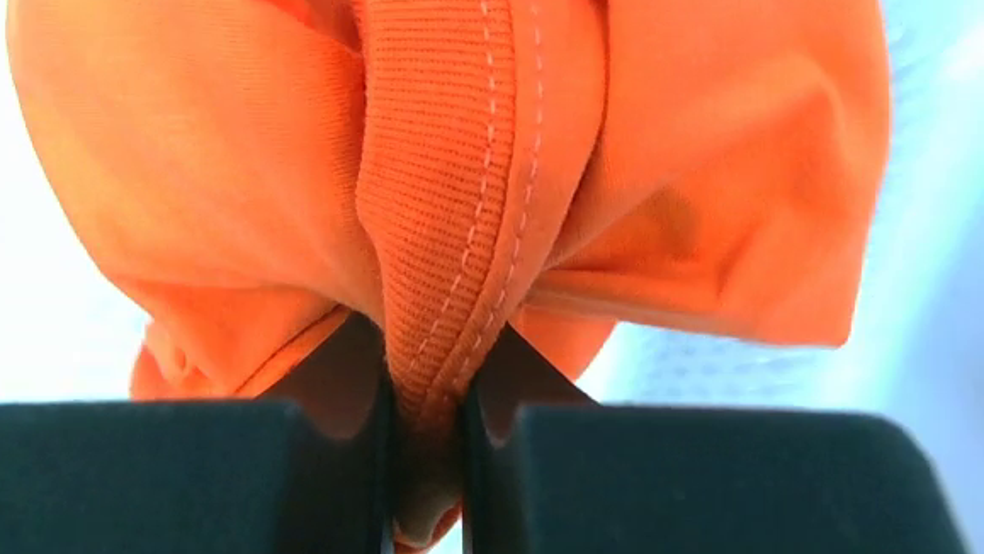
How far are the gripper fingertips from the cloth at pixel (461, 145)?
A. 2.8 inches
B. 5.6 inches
A
